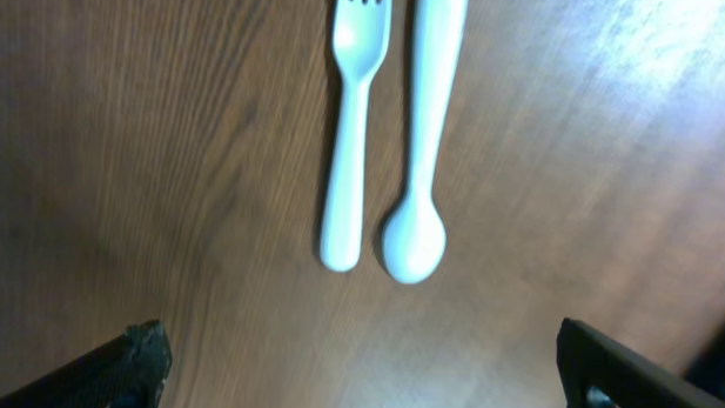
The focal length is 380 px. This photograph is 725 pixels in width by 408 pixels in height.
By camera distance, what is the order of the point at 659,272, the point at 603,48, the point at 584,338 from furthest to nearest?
the point at 659,272 → the point at 603,48 → the point at 584,338

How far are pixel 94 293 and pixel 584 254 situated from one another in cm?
29.5

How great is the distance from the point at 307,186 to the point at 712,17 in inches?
8.25

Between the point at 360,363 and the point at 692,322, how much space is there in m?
0.213

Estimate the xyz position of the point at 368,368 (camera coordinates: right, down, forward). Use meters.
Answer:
(0.004, 0.109, 0.253)

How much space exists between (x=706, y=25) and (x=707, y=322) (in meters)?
0.181

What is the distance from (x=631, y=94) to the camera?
0.192 metres

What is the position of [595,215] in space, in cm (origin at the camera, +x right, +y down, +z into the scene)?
(13.1, 0.7, 21.6)

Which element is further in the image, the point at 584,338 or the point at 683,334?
the point at 683,334

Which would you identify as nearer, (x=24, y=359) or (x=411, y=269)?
(x=411, y=269)

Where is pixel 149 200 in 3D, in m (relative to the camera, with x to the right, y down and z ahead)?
(-0.117, -0.002, 0.206)

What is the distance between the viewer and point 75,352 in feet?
0.799

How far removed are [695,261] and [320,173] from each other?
8.94 inches

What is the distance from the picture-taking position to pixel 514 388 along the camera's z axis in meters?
0.262

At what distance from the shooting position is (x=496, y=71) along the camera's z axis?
0.187 metres

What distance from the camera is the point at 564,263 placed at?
0.227 meters

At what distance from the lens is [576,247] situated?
0.223 meters

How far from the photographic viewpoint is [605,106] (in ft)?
0.637

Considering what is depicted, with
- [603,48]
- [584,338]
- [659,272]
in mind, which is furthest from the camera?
[659,272]

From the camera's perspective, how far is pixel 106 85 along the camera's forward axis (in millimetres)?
184

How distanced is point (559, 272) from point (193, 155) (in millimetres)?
219

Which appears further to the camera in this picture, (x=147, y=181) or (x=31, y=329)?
(x=31, y=329)

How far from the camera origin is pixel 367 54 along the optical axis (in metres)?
0.175
